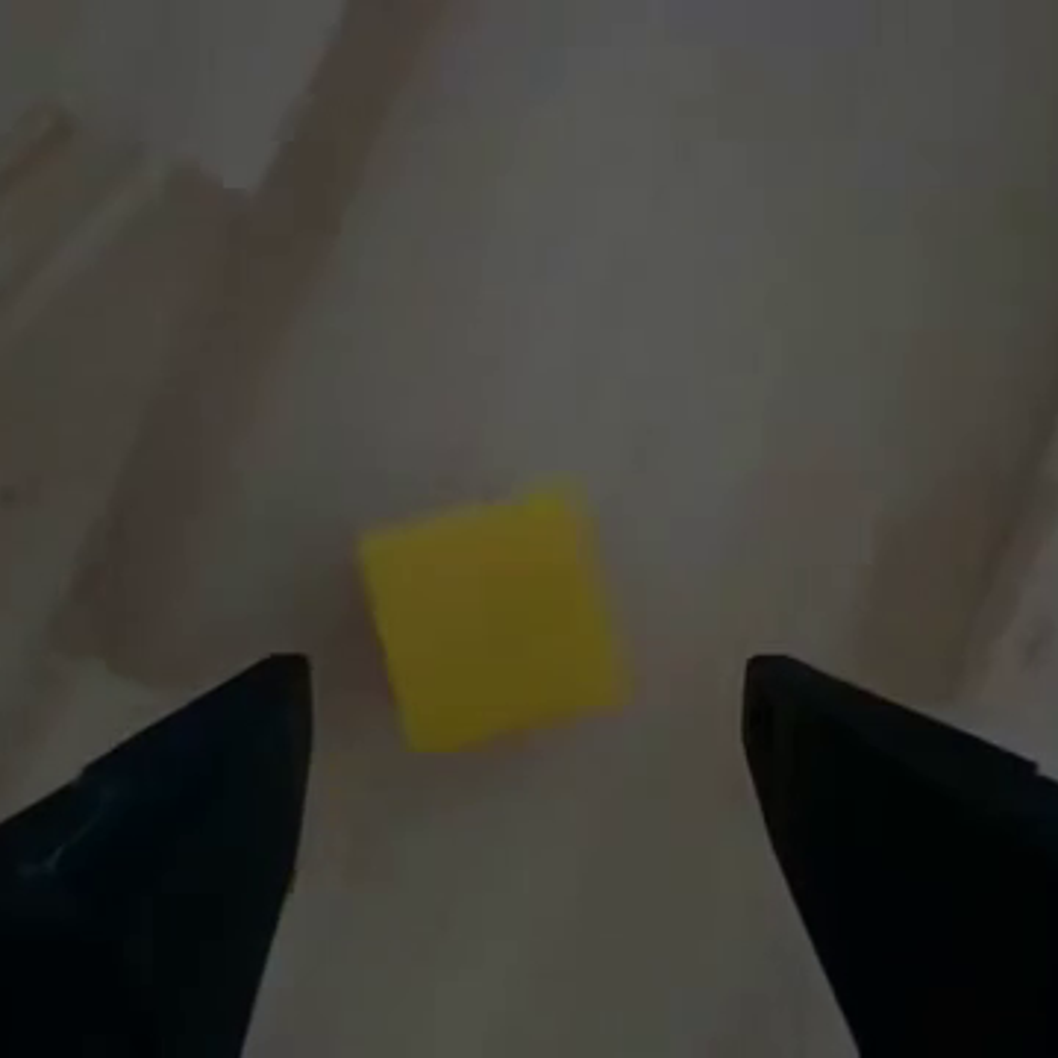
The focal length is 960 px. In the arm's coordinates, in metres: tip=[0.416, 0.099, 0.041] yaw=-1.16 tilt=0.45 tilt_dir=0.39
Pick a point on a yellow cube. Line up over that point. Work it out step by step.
Yellow cube: at (495, 615)
Going straight down, the gripper lands at: (523, 685)
Gap right in the picture ≈ -0.004 m
Gap up in the picture ≈ 0.009 m
Picture right, in the arm's axes = (cos(yaw), sin(yaw)) = (cos(-1.16), sin(-1.16)) = (0.399, -0.917)
Picture up, in the arm's axes = (-sin(yaw), cos(yaw)) = (0.917, 0.399)
Move = gap right × picture right + gap up × picture up = -0.004 × (0.399, -0.917) + 0.009 × (0.917, 0.399) = (0.007, 0.007) m
New position = tip + move = (0.416, 0.099) + (0.007, 0.007) = (0.423, 0.106) m
Distance to move = √(0.007² + 0.007²) = 0.010 m
Lined up to begin with (within 0.02 m)? 0.010 < 0.02, so yes
